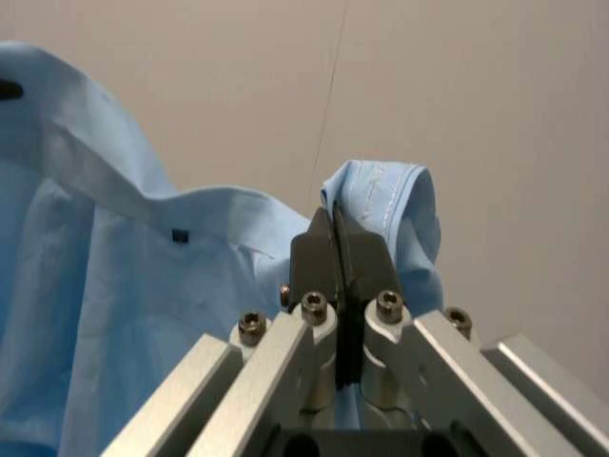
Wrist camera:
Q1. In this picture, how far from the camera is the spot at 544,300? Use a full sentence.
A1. The spot at 544,300 sits 49.4 centimeters from the camera.

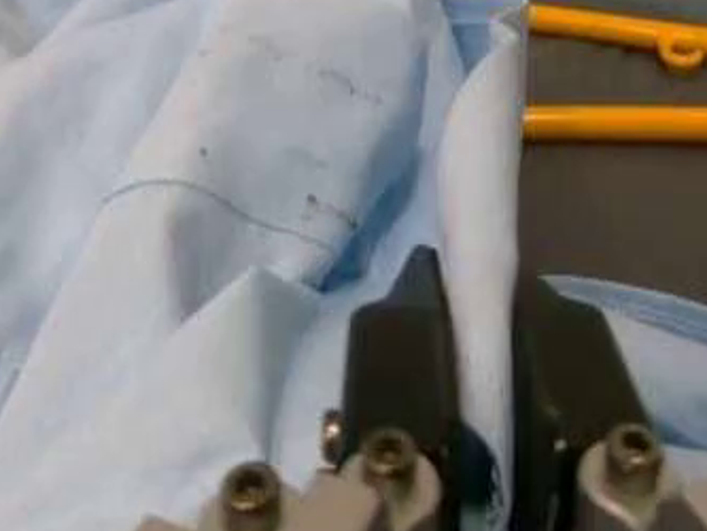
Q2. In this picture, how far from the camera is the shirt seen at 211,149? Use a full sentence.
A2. The shirt seen at 211,149 sits 16.9 centimeters from the camera.

